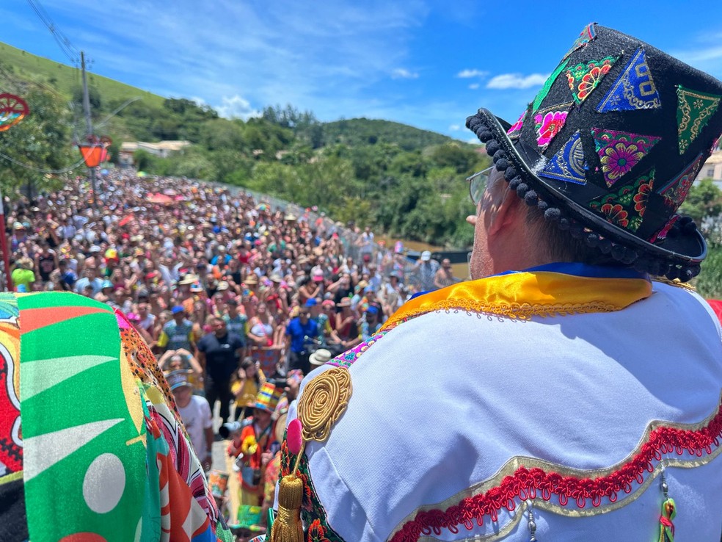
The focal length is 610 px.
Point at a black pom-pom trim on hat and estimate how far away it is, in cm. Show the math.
Position in the image: (577, 228)
Edges: (467, 124), (689, 278)
Size in the image = √((689 − 467)² + (278 − 124)²) = 270 px
Real size ≈ 32.5 cm
Distance from the camera = focal length × real size ÷ size in the image = 610 × 32.5 ÷ 270 = 73.4 cm
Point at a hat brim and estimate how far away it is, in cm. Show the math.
Position in the image: (591, 220)
Edges: (476, 114), (696, 262)
Size in the image = √((696 − 476)² + (262 − 114)²) = 265 px
Real size ≈ 32.0 cm
Distance from the camera = focal length × real size ÷ size in the image = 610 × 32.0 ÷ 265 = 73.7 cm
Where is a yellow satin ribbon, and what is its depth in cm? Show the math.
Position in the image: (530, 295)
Edges: (384, 324), (651, 288)
Size in the image = √((651 − 384)² + (324 − 288)²) = 269 px
Real size ≈ 31.3 cm
Distance from the camera = focal length × real size ÷ size in the image = 610 × 31.3 ÷ 269 = 71.0 cm
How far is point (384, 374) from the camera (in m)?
0.659
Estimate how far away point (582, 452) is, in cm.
63.3
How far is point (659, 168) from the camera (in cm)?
70.6
